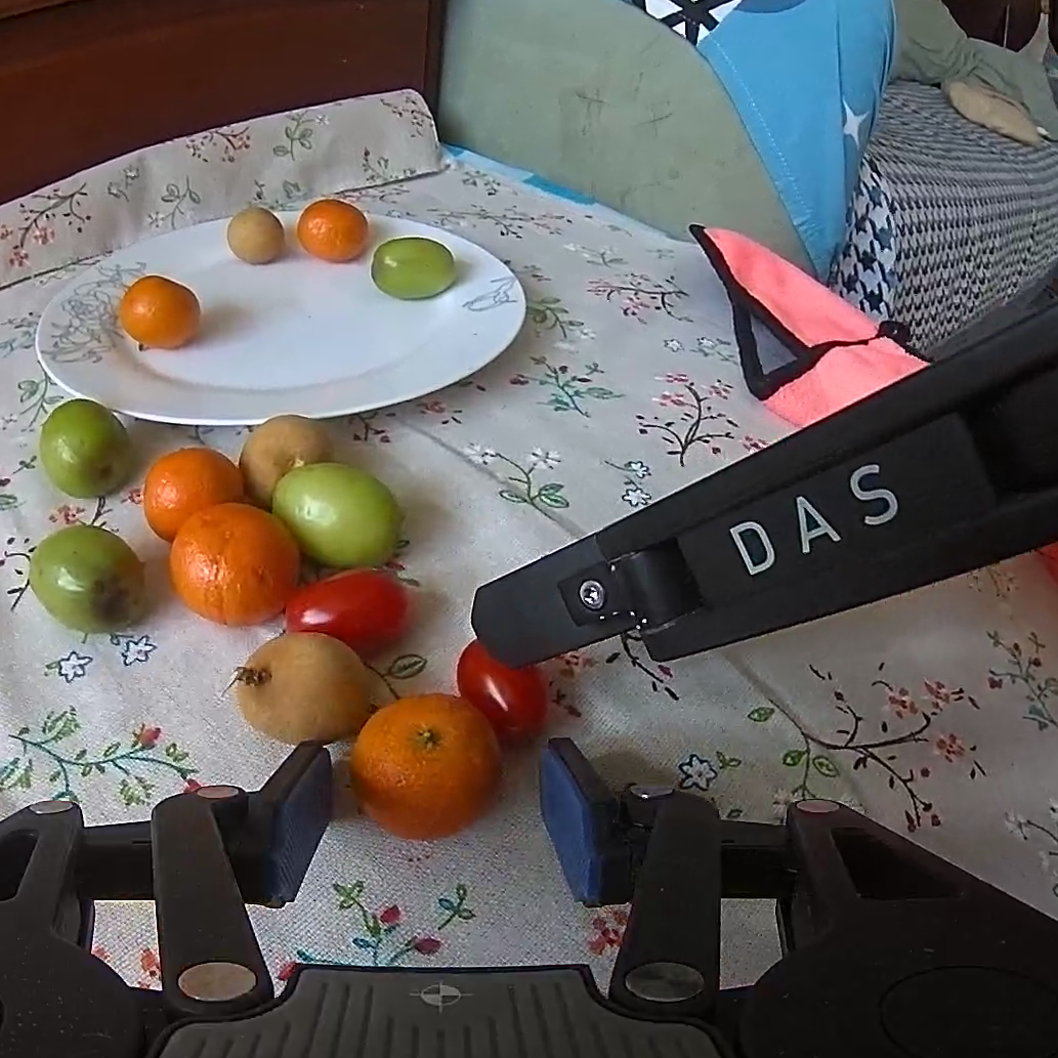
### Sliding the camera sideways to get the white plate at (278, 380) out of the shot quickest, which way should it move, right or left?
right

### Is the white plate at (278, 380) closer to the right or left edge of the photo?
left

